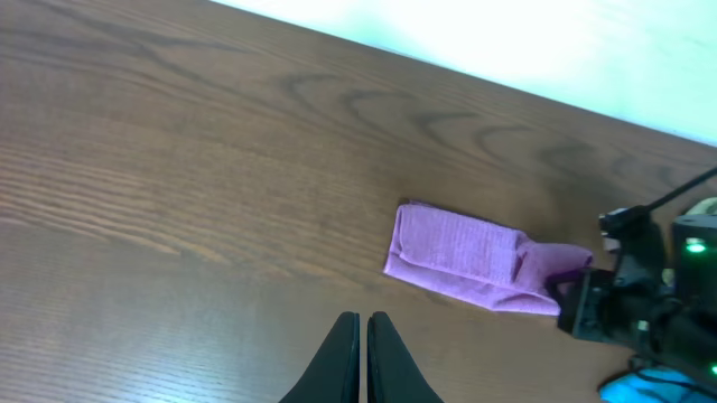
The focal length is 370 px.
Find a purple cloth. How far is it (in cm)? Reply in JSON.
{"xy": [466, 258], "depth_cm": 47.2}
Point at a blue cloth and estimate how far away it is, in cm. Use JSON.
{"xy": [635, 385], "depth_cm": 47.0}
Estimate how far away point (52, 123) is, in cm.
42.5
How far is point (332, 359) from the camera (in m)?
0.07
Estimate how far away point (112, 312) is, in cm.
38.8
